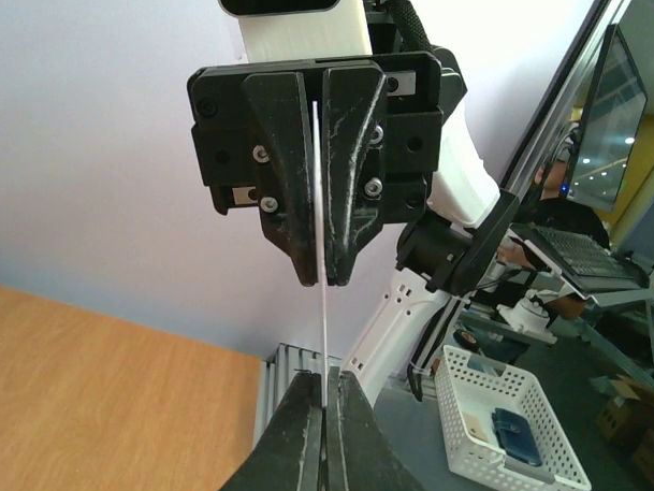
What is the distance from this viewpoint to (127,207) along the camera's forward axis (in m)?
0.713

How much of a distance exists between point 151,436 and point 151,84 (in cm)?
51.6

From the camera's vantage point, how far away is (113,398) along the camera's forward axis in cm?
58.4

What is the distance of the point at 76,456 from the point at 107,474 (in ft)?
0.146

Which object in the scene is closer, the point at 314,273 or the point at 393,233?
the point at 314,273

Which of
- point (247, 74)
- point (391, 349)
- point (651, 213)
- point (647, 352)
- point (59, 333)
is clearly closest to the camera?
point (247, 74)

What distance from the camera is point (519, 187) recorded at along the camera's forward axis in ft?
2.407

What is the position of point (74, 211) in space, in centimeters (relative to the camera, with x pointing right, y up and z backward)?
(-43.1, 5.9, -70.6)

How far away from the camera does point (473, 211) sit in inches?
17.00

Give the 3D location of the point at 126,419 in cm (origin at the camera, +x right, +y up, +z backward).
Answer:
(-27.2, -23.5, -56.1)

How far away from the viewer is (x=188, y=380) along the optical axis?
0.667 meters

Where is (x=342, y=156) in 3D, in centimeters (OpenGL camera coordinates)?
(0.4, 2.6, -12.3)

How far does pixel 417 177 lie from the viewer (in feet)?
0.587

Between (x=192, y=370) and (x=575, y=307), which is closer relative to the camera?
(x=192, y=370)

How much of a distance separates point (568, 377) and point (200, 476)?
3.116 metres

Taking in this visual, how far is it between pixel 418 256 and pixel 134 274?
1.745ft

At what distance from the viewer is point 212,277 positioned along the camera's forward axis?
77.5cm

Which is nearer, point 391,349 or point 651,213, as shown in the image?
point 391,349

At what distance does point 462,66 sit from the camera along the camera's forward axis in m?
0.666

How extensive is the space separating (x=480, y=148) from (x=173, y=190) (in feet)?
1.735

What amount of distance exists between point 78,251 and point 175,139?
27.2 cm

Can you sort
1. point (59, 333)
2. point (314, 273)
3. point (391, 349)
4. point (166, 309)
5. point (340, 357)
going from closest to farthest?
point (314, 273) → point (391, 349) → point (59, 333) → point (166, 309) → point (340, 357)

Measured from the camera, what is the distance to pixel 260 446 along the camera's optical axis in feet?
0.206
